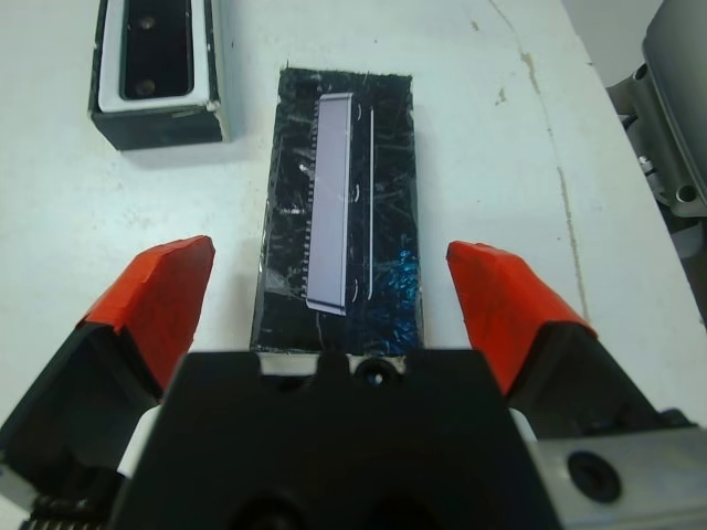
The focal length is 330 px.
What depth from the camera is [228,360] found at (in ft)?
0.189

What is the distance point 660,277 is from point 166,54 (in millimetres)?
230

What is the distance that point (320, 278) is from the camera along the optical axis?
10.6 centimetres

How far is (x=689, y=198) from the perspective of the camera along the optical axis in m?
0.179

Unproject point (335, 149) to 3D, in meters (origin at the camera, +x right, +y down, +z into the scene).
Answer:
(0.001, -0.046, 0.120)

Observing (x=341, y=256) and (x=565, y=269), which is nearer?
(x=341, y=256)

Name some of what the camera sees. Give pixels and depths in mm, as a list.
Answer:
- lid [337, 210]: 113 mm

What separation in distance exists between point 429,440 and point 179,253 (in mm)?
83

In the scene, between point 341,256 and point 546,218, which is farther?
point 546,218

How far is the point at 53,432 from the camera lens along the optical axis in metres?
0.058

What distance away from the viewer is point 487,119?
0.161 m

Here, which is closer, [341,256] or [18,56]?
[341,256]

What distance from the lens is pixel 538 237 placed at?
0.144 metres

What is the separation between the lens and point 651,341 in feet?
0.438

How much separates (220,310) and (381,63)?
0.144 m

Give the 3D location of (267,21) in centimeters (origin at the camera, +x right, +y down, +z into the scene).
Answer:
(-3.3, -13.3, 17.2)

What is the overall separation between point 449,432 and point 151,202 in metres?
0.139

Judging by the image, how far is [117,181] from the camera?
14.0cm
